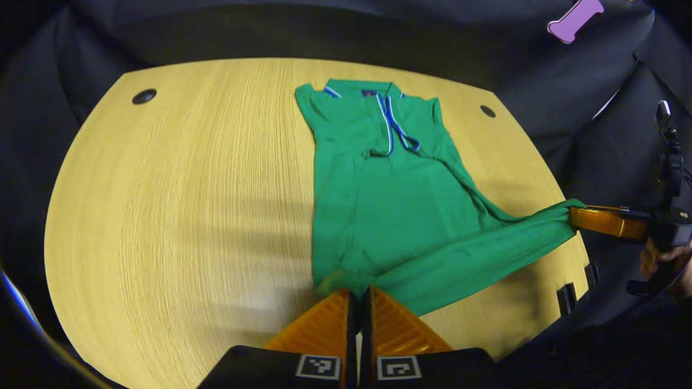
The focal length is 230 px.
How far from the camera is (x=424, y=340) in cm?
8.1

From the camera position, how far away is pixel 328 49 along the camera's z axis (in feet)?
1.476

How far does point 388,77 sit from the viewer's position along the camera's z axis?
0.493 meters

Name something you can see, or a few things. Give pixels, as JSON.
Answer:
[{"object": "wooden table", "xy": [181, 216]}, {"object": "green shirt", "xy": [395, 210]}]

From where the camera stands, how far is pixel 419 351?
2.89 inches

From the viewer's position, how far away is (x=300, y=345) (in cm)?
8.2

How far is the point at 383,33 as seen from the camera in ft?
1.301

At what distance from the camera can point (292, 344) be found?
0.083 metres
